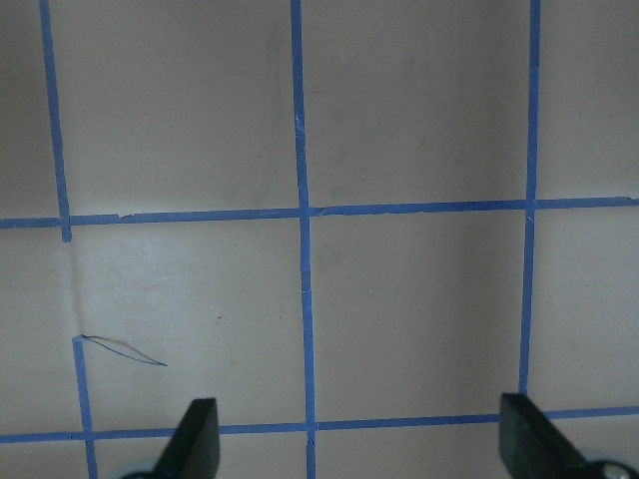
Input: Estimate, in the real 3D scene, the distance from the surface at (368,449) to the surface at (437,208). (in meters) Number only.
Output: 0.283
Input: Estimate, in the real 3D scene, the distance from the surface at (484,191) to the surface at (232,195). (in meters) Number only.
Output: 0.263
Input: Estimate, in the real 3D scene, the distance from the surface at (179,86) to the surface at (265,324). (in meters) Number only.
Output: 0.260
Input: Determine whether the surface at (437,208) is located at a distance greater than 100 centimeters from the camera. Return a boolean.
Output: false
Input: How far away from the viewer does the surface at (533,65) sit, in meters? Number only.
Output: 0.468
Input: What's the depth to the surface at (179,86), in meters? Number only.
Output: 0.461
